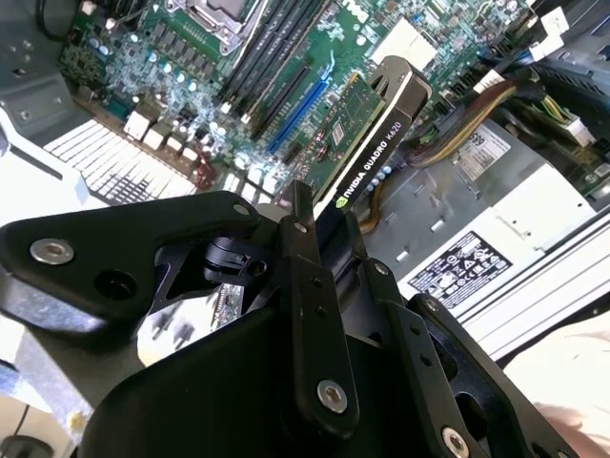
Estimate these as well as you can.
Query: Tell me the distance between the gpu seen at (368, 123) and the surface at (183, 164). Report lengths in cm.
Result: 29.1
Query: Report the depth value at the surface at (249, 141). Report lengths in cm.
Result: 38.8
Query: Length of the straight line joining the surface at (316, 201) and the surface at (93, 40) (cm)?
Result: 31.7
Query: If you stretched a string from the surface at (420, 154) straight to the surface at (164, 171), how long would it be (cm)?
Result: 23.4
Query: Roughly how far is the surface at (249, 141) from the surface at (508, 210) in the actual scene (cm)?
Result: 24.8
Query: Quick one: depth of the gpu seen at (368, 123) (cm)?
Result: 13.2
Query: Can you tell how far the surface at (420, 154) is from the camera (cm)?
Result: 31.1
